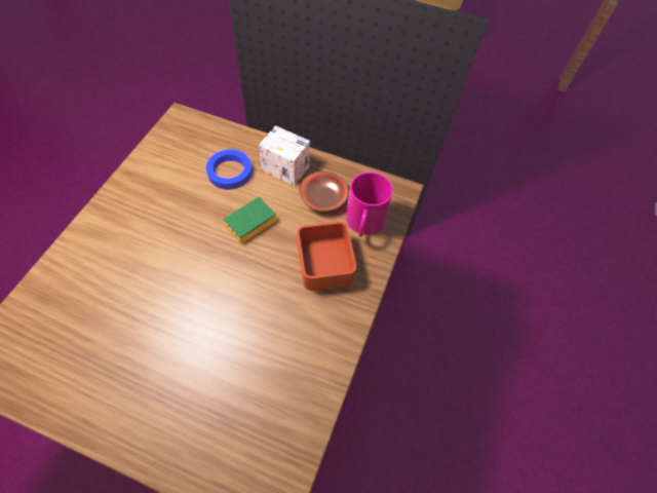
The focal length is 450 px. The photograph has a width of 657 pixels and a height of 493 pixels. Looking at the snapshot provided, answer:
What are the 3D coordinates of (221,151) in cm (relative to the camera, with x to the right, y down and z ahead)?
(-26.6, -23.6, 112.0)

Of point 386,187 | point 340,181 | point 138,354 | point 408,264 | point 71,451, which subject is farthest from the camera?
point 408,264

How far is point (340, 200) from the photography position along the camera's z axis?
1.075 m

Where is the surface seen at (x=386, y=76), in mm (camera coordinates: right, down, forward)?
(172, -505, 1340)

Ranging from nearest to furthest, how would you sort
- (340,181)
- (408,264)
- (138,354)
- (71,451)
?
(138,354)
(340,181)
(71,451)
(408,264)

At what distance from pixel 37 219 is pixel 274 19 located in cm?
133.2

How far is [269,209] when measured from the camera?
3.374 ft

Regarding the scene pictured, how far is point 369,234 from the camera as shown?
3.408 feet

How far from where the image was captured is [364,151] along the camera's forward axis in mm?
1627

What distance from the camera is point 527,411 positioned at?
1.580 meters

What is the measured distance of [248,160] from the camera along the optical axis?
1109 millimetres

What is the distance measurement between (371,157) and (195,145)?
695 millimetres

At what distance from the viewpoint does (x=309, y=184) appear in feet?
3.585

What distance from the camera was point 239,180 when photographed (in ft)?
3.529

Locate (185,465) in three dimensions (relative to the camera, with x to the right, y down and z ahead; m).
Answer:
(-0.247, 0.377, 0.776)

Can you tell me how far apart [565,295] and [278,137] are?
1393 mm

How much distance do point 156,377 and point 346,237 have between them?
18.55 inches

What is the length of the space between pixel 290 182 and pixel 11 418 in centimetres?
72.4

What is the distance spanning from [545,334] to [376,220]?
111.2 cm

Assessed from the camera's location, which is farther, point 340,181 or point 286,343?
point 340,181

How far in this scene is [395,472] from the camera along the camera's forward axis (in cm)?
146.0

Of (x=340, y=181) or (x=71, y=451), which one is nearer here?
(x=340, y=181)
